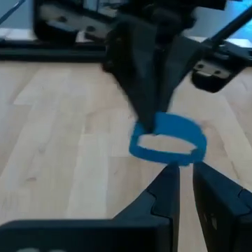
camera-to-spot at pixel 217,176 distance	0.081 metres
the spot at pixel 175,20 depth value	0.182 metres
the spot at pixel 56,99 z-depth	0.449 metres
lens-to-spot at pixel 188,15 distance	0.184 metres
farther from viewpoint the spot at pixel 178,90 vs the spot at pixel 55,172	the spot at pixel 178,90
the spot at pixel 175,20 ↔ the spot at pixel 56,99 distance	0.317 metres
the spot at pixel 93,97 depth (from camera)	0.452 metres
